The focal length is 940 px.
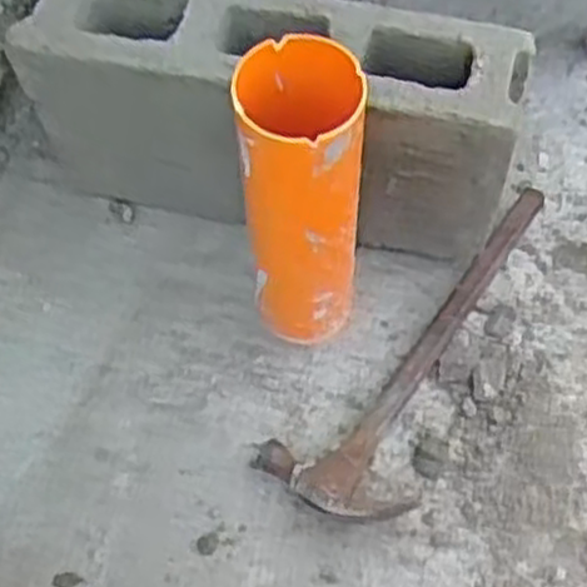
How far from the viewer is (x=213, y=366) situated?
32.22 inches

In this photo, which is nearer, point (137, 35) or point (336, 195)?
point (336, 195)

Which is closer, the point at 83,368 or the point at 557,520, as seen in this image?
the point at 557,520

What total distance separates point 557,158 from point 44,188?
492 mm

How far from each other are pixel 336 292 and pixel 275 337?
9.6 centimetres

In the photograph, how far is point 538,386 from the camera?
0.80 m

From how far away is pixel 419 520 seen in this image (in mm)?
750

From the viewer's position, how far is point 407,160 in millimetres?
736

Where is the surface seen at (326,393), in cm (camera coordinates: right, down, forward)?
(2.8, 8.6, 80.4)

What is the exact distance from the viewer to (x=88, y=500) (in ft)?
2.52

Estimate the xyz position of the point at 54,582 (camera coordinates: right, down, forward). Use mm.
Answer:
(-188, 228, 737)

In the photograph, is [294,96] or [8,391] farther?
[8,391]

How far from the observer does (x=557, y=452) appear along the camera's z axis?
0.78m

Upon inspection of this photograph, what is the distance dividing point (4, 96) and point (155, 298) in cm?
25.7

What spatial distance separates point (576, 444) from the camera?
0.78m

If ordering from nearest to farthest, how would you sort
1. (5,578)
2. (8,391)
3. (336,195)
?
(336,195), (5,578), (8,391)

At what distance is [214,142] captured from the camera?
2.581ft

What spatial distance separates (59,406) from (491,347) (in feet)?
1.23

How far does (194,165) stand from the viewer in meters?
0.82

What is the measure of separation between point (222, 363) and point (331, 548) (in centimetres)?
18.7

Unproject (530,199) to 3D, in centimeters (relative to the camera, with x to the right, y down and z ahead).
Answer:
(21.3, -8.4, 84.7)

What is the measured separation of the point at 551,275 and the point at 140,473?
40.7 centimetres

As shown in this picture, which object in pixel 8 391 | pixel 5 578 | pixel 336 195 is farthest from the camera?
pixel 8 391
